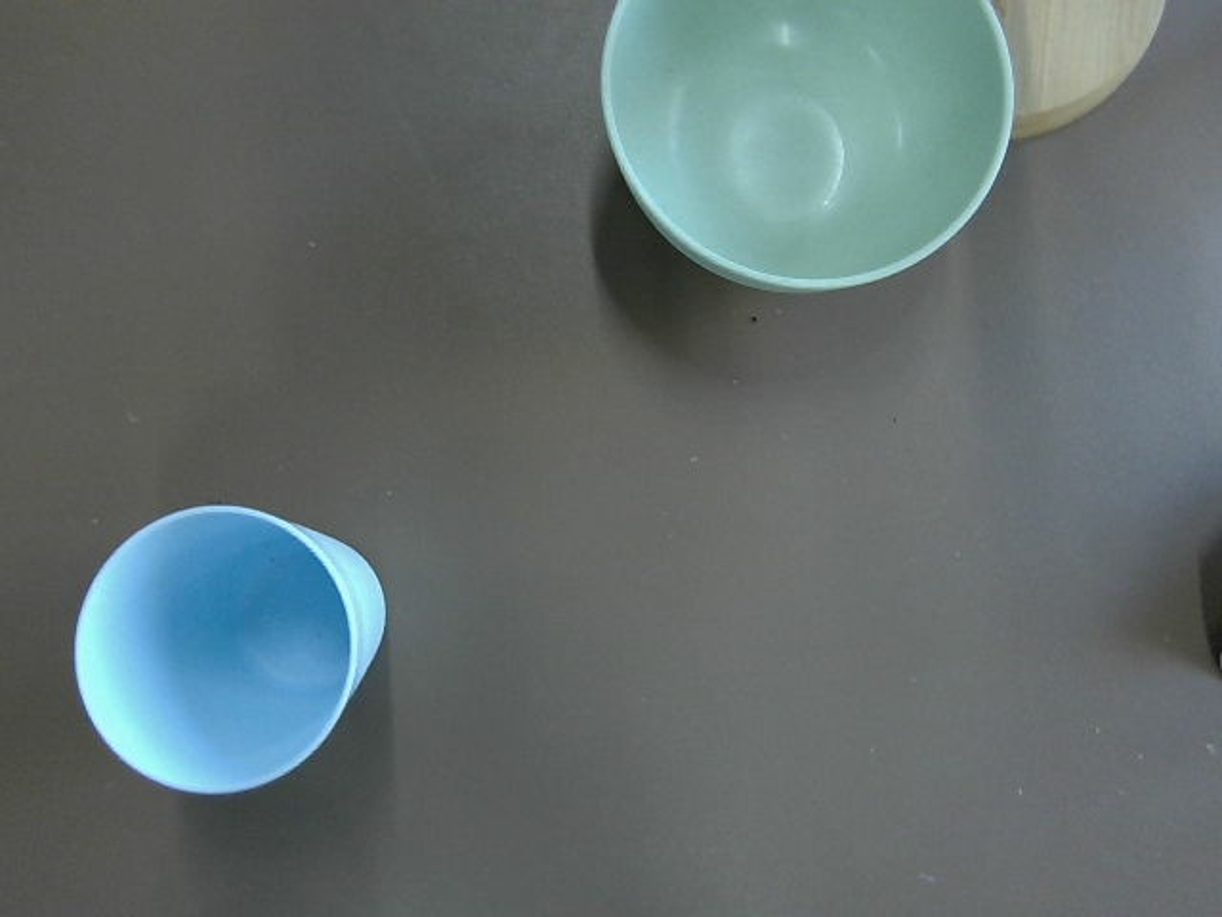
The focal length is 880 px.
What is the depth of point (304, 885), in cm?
31.8
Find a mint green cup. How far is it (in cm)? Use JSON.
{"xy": [808, 144], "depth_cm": 33.3}
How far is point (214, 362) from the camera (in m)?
0.33
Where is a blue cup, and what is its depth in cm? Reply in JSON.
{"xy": [231, 625], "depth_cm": 32.0}
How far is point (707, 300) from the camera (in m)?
0.34
